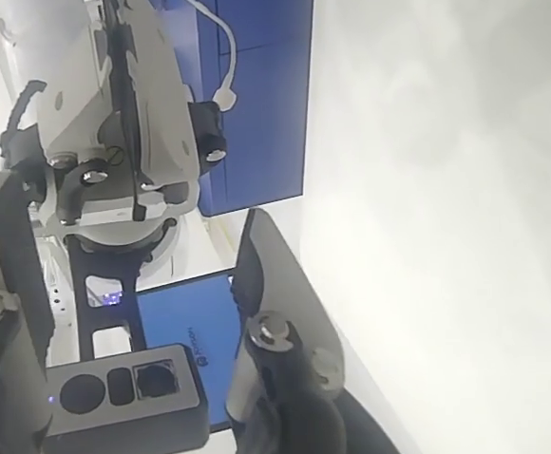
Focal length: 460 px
> Need depth of the spot at (x=180, y=442) from the camera. I need it in m.
roughly 0.173 m
> Is the spot at (x=235, y=180) or is the spot at (x=379, y=382) the farther one from the camera?
the spot at (x=235, y=180)
> which of the spot at (x=300, y=166) and the spot at (x=467, y=197) does the camera see from farther away
the spot at (x=300, y=166)
> is the spot at (x=225, y=131) closer than 0.6 m to the camera
no
> Tell me the distance between the camera and the spot at (x=27, y=249). I need it in m.
roughly 0.096 m
> What is the direct line distance between the spot at (x=467, y=197) and the spot at (x=225, y=131)? I need it in m.
roughly 0.424 m
